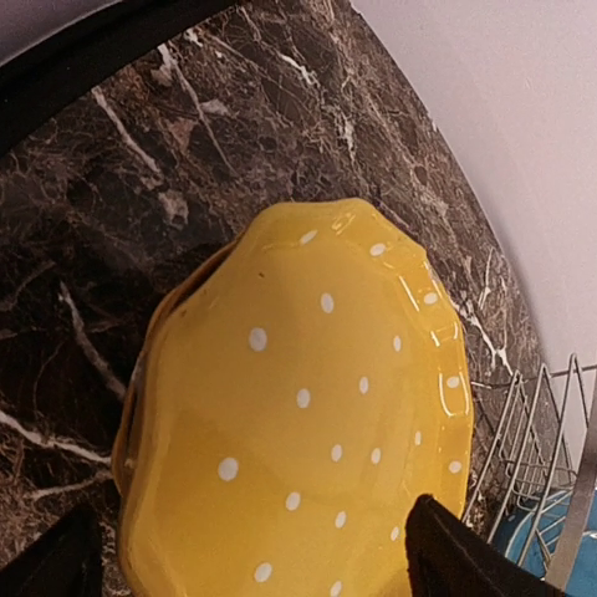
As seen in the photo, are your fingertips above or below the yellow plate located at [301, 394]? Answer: below
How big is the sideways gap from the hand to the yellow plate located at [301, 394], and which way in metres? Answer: right by 0.016 metres
